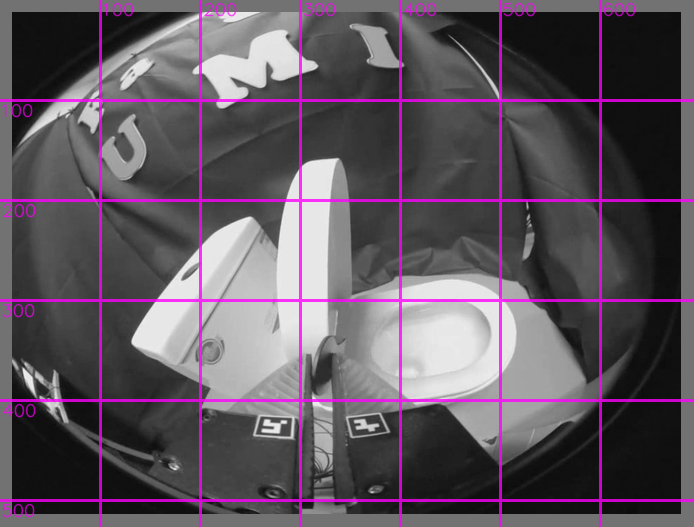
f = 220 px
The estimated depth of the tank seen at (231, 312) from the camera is 0.314 metres.
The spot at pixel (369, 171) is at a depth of 0.789 metres.
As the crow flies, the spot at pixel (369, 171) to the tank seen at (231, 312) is 0.735 metres.
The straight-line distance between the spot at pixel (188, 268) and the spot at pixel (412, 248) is 0.929 metres.
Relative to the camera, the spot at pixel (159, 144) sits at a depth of 0.504 metres.
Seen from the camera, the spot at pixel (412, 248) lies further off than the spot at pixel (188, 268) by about 0.675 metres.
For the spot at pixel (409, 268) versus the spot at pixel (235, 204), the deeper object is the spot at pixel (409, 268).
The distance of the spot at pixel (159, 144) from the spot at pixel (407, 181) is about 1.023 metres.
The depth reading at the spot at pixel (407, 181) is 0.827 metres.
